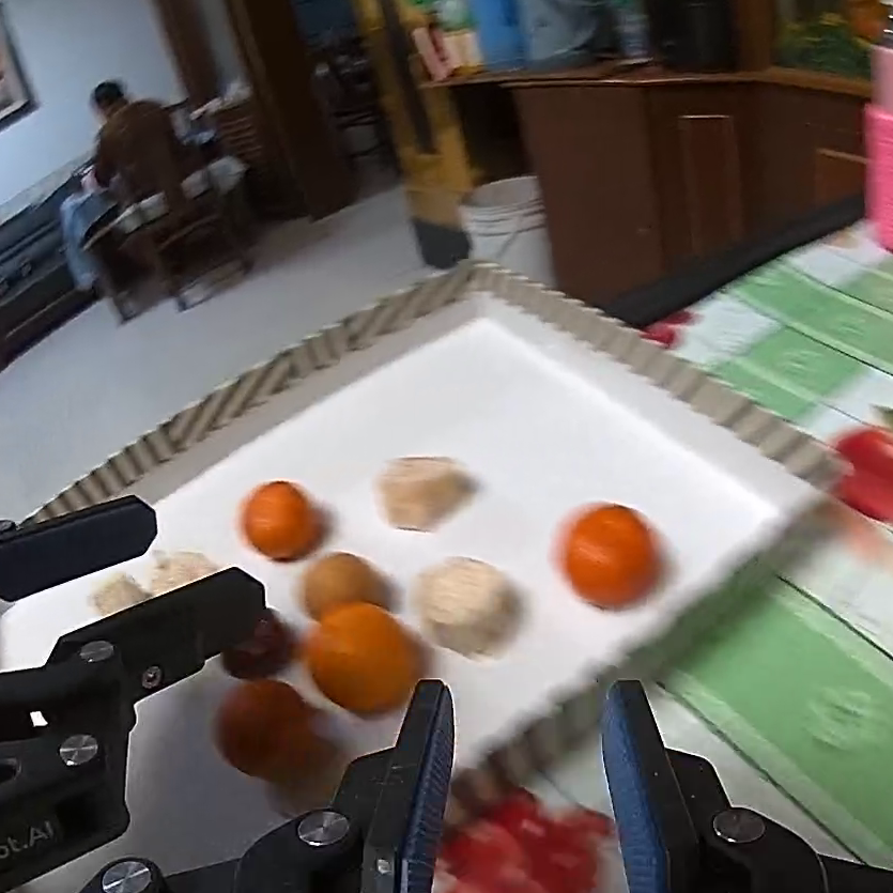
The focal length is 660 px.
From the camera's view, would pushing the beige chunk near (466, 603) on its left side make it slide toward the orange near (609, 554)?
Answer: Yes.
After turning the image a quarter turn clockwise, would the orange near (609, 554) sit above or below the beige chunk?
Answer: Below.
